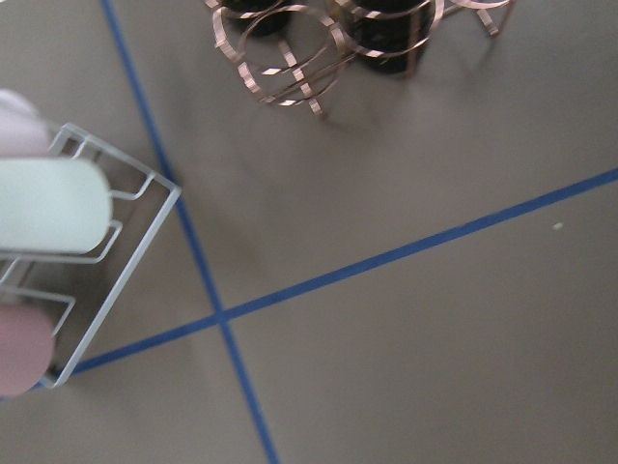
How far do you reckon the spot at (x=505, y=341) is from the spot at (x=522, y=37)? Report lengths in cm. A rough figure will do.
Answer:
around 27 centimetres
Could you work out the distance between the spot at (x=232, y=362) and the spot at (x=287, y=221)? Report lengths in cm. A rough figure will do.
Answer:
around 14 centimetres
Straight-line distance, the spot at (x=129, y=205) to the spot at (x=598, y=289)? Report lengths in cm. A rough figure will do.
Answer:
around 43 centimetres
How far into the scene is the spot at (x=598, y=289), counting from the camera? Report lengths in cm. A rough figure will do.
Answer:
around 38 centimetres
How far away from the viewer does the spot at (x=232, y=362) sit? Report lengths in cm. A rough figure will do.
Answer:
around 41 centimetres
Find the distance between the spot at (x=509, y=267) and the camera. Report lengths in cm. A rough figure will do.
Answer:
around 39 centimetres
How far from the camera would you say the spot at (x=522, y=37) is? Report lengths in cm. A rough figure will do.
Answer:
around 41 centimetres
